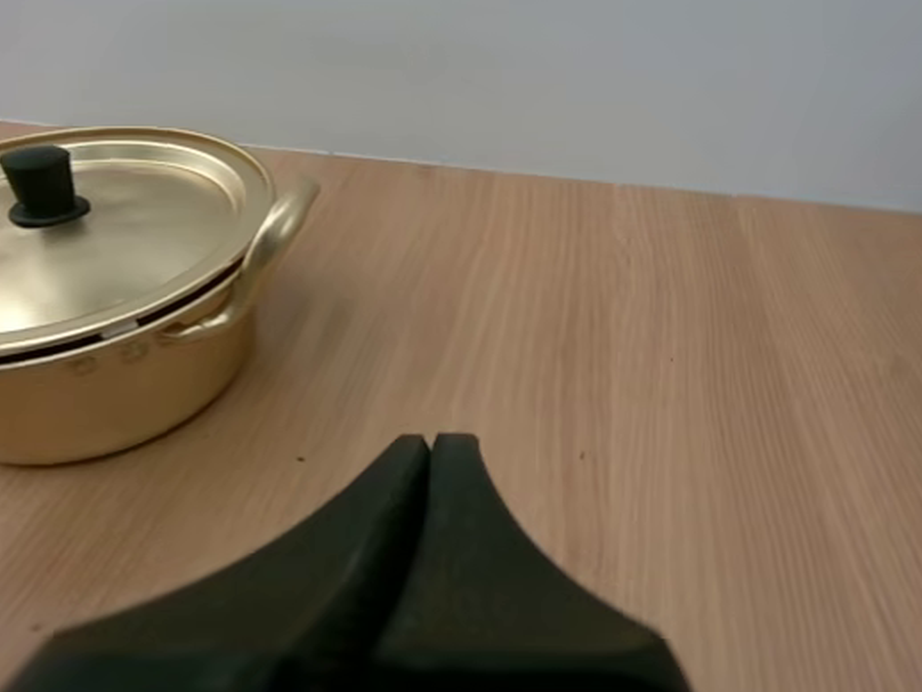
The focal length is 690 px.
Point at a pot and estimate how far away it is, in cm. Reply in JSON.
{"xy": [107, 255], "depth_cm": 25.4}
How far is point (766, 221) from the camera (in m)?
0.45
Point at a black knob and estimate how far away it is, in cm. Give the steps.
Pixel: (40, 178)
Edge pixels: (36, 147), (52, 225)
Size in the image = √((52 − 36)² + (225 − 147)²) = 80 px
Physical size ≈ 3.0 cm
Depth = focal length × physical size ÷ size in the image = 690 × 3.0 ÷ 80 = 25.9 cm
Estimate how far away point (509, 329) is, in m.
0.35
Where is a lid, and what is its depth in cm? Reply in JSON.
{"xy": [56, 258], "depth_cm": 24.9}
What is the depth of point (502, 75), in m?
0.45
